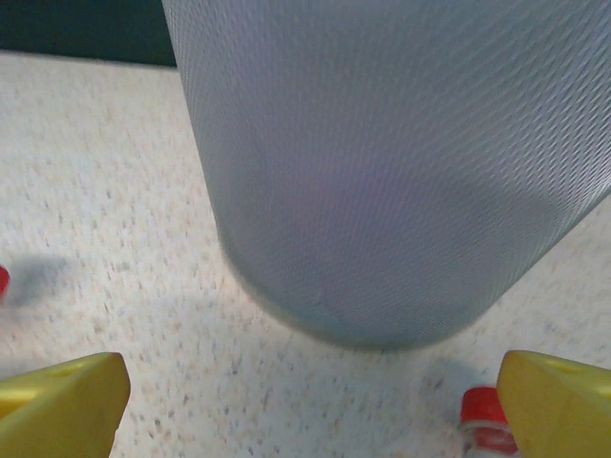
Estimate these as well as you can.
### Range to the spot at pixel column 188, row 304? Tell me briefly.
The camera sees the spot at pixel column 188, row 304 at a depth of 22.5 centimetres.

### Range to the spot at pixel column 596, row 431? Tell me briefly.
The camera sees the spot at pixel column 596, row 431 at a depth of 6.4 centimetres.

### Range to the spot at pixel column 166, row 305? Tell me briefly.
The camera sees the spot at pixel column 166, row 305 at a depth of 22.4 centimetres.

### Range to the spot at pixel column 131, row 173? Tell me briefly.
The camera sees the spot at pixel column 131, row 173 at a depth of 30.2 centimetres.

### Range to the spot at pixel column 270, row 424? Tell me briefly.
The camera sees the spot at pixel column 270, row 424 at a depth of 18.4 centimetres.

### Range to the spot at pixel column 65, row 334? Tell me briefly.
The camera sees the spot at pixel column 65, row 334 at a depth of 20.6 centimetres.

